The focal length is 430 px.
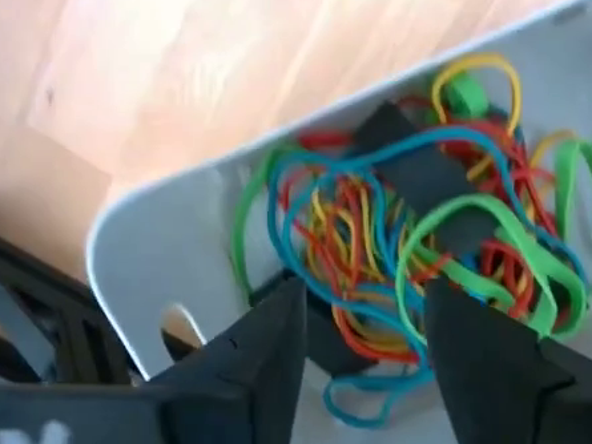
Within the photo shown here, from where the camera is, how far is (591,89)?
0.161 metres

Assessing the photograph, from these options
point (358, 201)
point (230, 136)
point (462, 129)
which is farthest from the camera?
point (230, 136)

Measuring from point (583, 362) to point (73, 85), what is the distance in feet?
0.667

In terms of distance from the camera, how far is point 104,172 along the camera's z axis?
197 mm

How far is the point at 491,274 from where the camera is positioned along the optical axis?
14.8 cm

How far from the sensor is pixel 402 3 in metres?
0.163

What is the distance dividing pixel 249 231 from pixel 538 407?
0.487 ft

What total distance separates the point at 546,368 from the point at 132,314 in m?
0.109

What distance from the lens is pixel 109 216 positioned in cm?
11.4

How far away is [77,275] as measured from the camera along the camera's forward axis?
21.4 cm

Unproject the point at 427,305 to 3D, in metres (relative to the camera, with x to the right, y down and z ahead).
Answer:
(0.032, 0.020, 0.102)

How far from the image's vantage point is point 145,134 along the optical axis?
19.0 cm

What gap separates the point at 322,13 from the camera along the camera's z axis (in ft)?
0.551

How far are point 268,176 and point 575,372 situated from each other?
14.0 cm

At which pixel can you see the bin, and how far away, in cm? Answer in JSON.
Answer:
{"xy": [190, 230], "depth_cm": 17.8}

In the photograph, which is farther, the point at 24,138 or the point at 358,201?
the point at 24,138

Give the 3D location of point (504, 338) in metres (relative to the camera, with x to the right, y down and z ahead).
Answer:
(0.035, 0.019, 0.070)

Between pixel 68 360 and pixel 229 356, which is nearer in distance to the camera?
pixel 229 356
